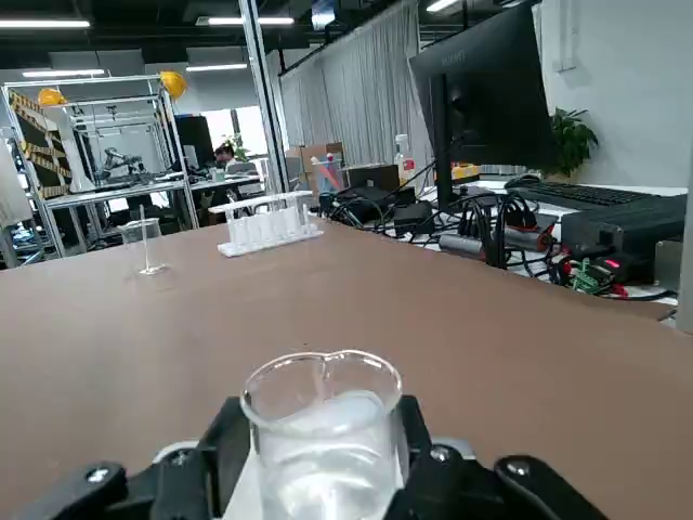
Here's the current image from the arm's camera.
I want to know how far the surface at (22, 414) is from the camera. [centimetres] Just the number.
37.6
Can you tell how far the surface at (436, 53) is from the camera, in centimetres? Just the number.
108.0
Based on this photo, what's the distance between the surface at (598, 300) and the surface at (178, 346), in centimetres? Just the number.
46.1
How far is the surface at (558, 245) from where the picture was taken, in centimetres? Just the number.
64.6
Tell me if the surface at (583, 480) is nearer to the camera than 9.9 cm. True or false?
False.
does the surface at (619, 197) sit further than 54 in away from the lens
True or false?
False.
